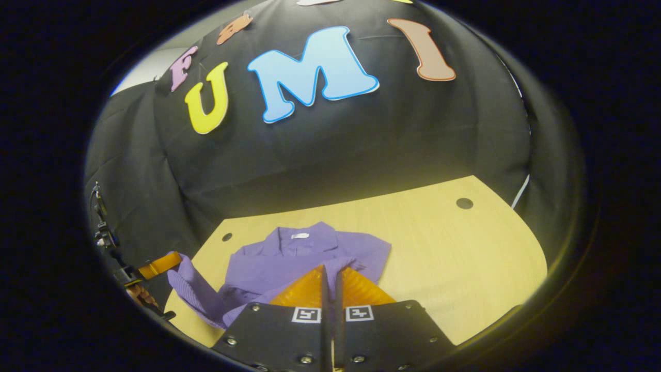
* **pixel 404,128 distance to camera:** 40 centimetres
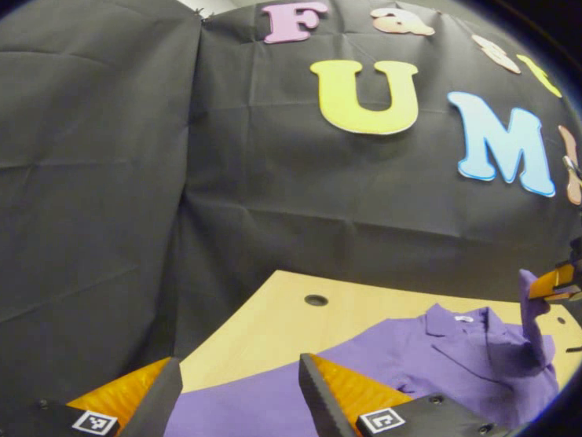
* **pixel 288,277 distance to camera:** 76 centimetres
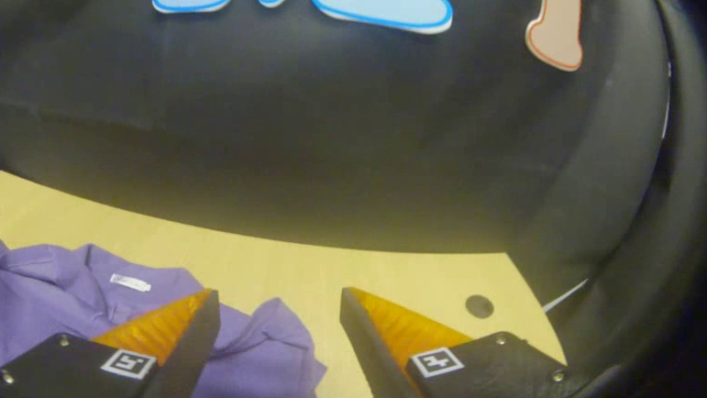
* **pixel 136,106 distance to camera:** 30 centimetres
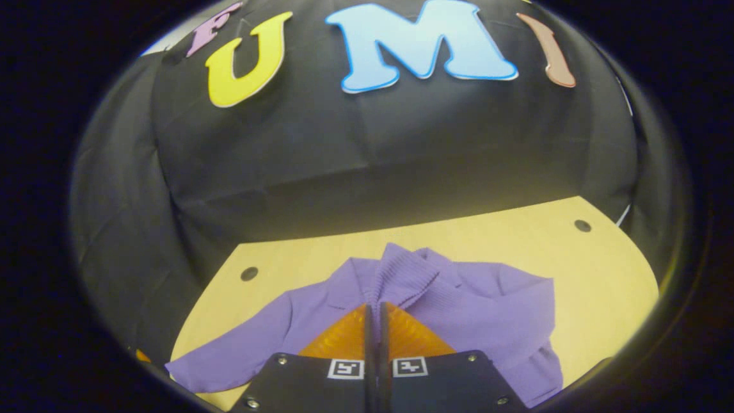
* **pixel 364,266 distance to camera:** 39 centimetres
